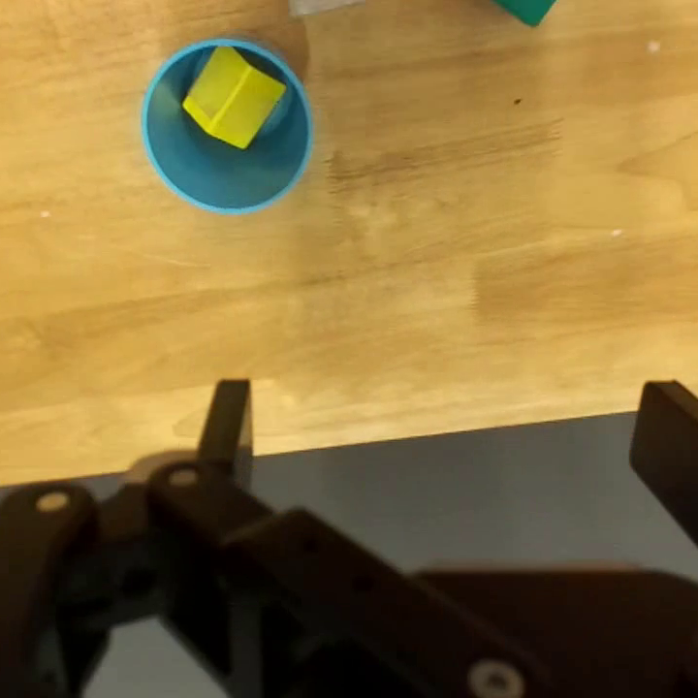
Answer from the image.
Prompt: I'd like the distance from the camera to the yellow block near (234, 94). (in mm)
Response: 354 mm

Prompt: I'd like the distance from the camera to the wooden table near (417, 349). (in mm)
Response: 479 mm

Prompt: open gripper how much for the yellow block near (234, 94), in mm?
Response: 40 mm

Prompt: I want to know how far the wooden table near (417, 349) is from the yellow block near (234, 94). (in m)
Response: 0.208 m

